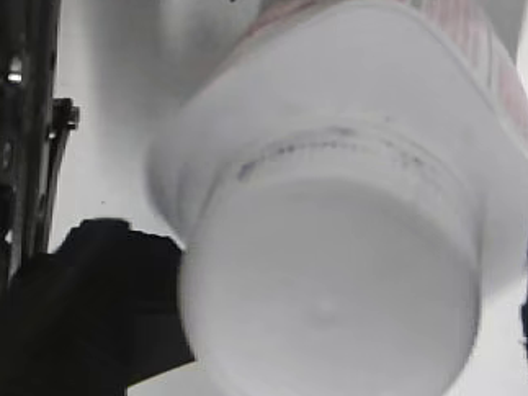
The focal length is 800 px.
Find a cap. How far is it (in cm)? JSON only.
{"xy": [329, 308], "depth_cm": 10.6}
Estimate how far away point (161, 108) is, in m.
0.240
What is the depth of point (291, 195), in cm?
10.4
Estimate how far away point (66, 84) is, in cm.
24.2
